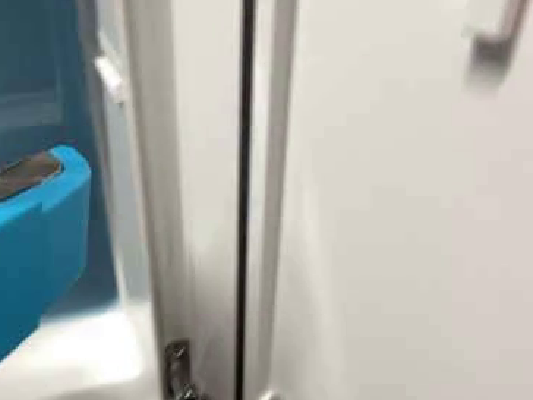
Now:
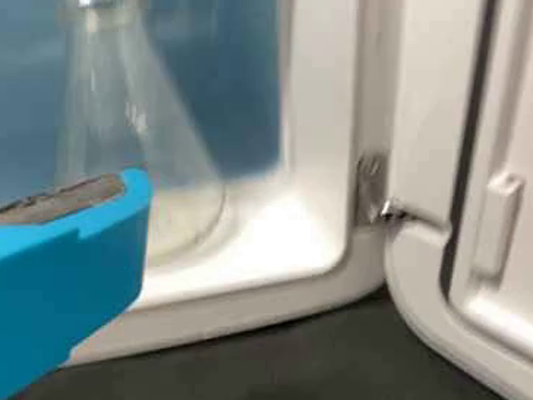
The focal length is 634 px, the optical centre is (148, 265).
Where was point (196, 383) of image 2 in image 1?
out of view
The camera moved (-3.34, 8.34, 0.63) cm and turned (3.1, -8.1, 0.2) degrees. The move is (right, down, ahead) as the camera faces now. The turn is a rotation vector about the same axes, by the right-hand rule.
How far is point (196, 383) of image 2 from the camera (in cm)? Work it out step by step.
Match in image 1: out of view, so can't triangulate
Depth ≈ 25.8 cm
